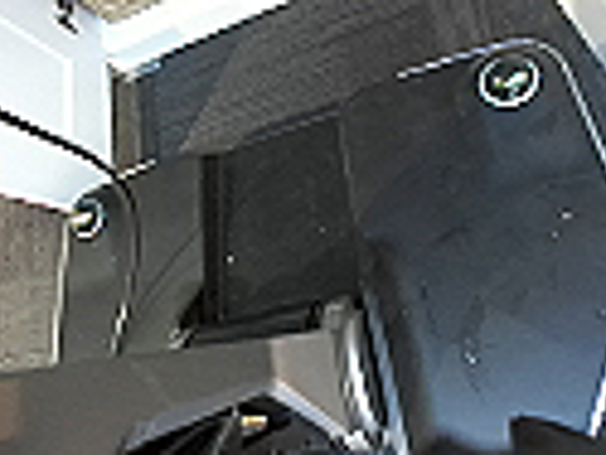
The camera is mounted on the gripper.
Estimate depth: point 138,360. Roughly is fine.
162 mm

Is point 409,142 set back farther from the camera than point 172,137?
no

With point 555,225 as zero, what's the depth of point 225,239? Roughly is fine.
163 mm

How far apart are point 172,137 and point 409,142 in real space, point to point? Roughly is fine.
619 mm

